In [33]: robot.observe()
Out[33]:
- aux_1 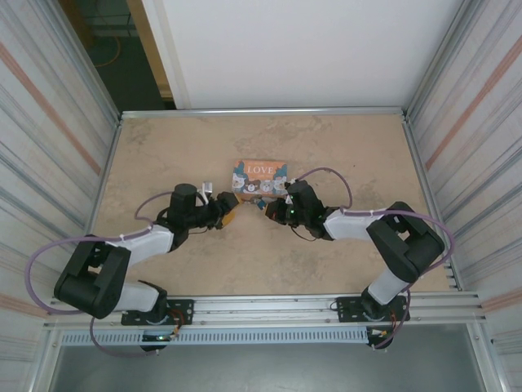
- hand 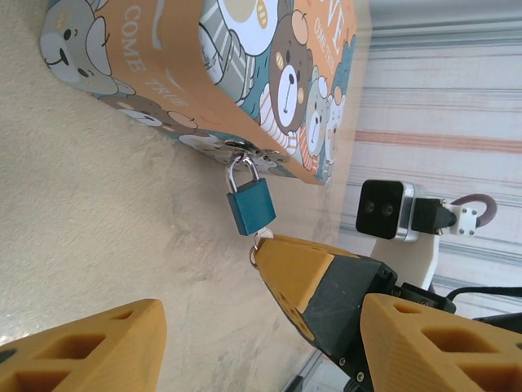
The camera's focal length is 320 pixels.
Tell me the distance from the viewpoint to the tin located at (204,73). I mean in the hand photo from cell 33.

9.1 cm

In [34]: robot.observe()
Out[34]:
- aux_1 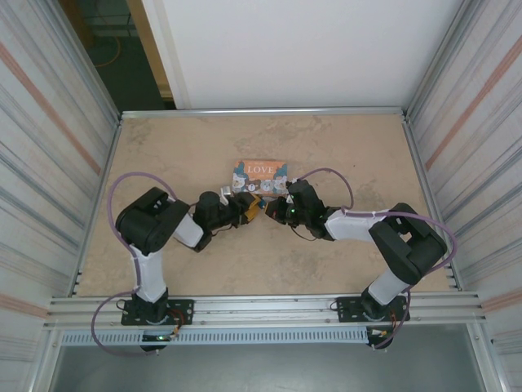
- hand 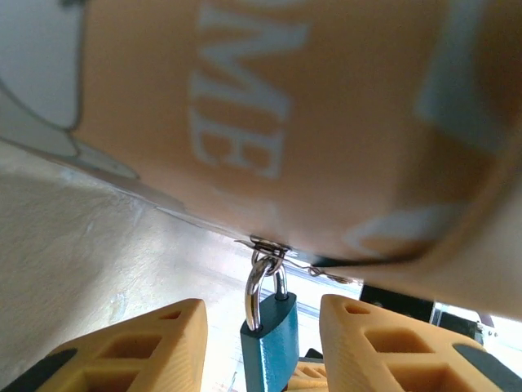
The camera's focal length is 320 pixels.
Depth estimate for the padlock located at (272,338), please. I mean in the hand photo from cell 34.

9.1 cm

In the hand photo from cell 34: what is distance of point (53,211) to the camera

6.8 cm

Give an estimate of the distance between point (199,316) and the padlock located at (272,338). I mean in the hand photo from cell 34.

2.3 cm

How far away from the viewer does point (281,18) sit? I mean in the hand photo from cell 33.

12.1 cm

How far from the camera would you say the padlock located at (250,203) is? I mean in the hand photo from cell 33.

16.9 cm

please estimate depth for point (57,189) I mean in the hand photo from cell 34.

6.8 cm

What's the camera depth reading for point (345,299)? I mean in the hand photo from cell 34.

8.6 cm

